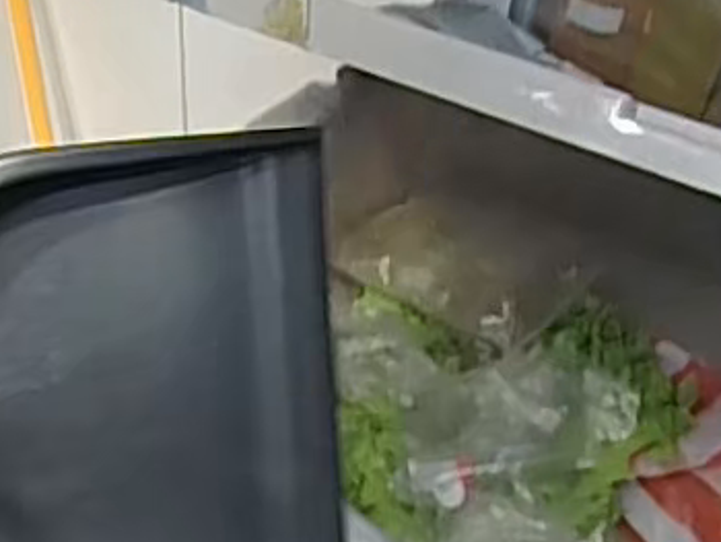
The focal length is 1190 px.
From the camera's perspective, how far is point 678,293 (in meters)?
1.011

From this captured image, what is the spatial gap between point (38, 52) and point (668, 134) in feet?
3.298

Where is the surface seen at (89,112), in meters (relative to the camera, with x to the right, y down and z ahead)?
(-0.320, -0.187, 1.389)

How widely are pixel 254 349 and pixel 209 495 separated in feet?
0.252

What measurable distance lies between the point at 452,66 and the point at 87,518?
28.4 cm

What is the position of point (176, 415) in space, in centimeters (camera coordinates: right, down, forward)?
(-9.3, 7.2, 60.9)

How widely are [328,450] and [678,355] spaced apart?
0.471 metres

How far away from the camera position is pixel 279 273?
60.6 centimetres

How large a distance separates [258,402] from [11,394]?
0.122 m

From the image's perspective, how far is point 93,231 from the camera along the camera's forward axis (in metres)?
0.583

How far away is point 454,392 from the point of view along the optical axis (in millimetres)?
892

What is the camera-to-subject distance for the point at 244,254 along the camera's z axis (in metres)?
0.603

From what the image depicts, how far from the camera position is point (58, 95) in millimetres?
1400

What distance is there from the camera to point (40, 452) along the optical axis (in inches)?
23.18

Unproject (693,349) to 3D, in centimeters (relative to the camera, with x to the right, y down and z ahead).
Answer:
(27.7, 6.4, 100.8)

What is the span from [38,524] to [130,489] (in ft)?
0.153

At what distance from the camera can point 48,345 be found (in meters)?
0.586

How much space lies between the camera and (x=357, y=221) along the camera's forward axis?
40.56 inches
